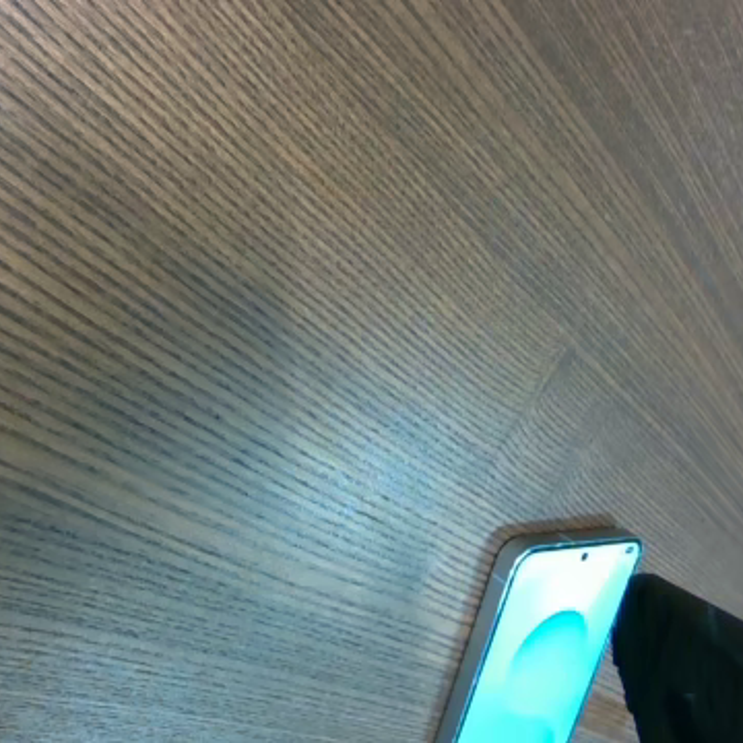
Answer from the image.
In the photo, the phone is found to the right of the gripper.
